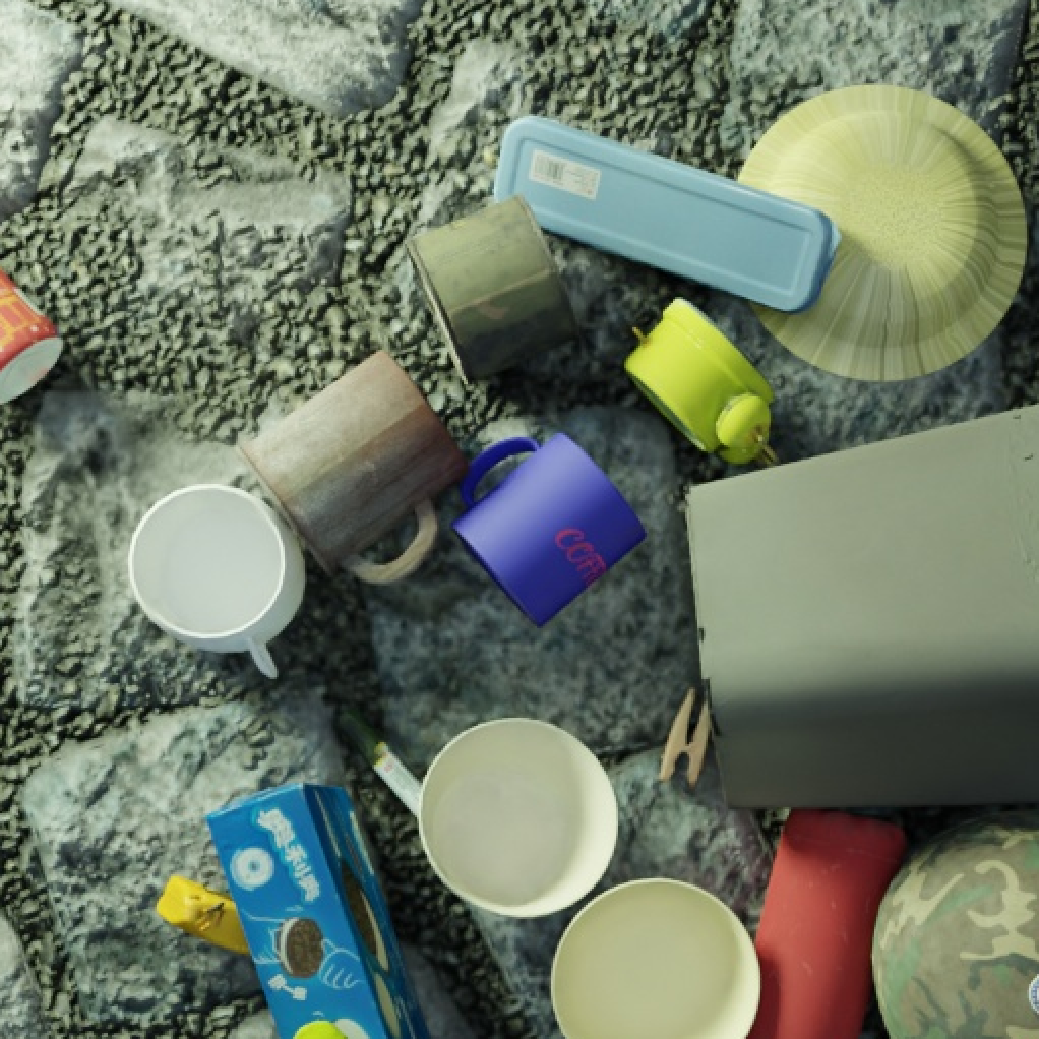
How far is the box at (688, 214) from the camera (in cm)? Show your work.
Endpoints: (500, 155), (830, 269)
True size ≈ 20.9 cm
Apparent size = √((830 − 500)² + (269 − 155)²) = 349 px
Focal length ≈ 1870 px
Depth = focal length × true size / apparent size = 1870 × 20.9 / 349 = 112.0 cm
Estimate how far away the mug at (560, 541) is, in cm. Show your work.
Endpoints: (486, 448), (597, 581)
True size ≈ 10.2 cm
Apparent size = √((597 − 486)² + (581 − 448)²) = 173 px
Depth = focal length × true size / apparent size = 1870 × 10.2 / 173 = 110.3 cm
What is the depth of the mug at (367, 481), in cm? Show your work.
Endpoints: (310, 398), (421, 561)
True size ≈ 11.4 cm
Apparent size = √((421 − 310)² + (561 − 398)²) = 197 px
Depth = focal length × true size / apparent size = 1870 × 11.4 / 197 = 108.2 cm
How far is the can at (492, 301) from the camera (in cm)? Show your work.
Endpoints: (464, 216), (528, 360)
True size ≈ 9.2 cm
Apparent size = √((528 − 464)² + (360 − 216)²) = 158 px
Depth = focal length × true size / apparent size = 1870 × 9.2 / 158 = 108.9 cm
